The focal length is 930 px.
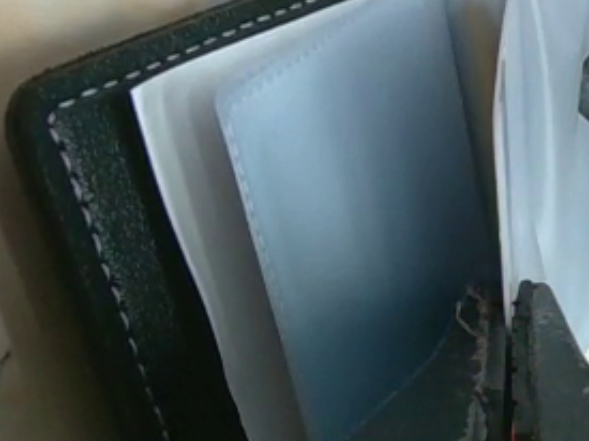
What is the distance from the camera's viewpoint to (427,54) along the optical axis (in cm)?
14.6

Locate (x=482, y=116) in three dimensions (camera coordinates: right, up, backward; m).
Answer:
(0.033, 0.018, -0.158)

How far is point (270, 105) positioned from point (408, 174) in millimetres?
31

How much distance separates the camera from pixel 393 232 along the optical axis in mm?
139

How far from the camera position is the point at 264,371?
120 millimetres

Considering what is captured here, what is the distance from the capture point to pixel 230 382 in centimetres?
11.5

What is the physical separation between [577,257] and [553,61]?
0.04 m

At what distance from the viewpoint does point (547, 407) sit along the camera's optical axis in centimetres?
8.9

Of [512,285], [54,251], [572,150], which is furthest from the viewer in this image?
[572,150]

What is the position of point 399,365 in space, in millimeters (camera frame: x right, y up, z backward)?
(16, -22, -141)

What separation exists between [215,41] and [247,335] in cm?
3.6

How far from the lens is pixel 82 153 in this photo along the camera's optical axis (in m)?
0.10

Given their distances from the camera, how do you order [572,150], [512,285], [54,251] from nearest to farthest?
[54,251]
[512,285]
[572,150]

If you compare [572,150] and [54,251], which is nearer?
[54,251]

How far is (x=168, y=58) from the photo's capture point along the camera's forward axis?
109 mm

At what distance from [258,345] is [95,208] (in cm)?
2.9

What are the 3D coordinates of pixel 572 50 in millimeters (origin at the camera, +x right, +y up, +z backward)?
(59, 36, -188)

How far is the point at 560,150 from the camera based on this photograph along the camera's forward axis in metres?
0.18

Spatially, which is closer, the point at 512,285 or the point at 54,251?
the point at 54,251

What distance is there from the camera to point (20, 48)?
0.331 ft

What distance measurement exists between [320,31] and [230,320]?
0.133ft

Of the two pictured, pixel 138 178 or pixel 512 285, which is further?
pixel 512 285

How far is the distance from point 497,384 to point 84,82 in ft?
0.18
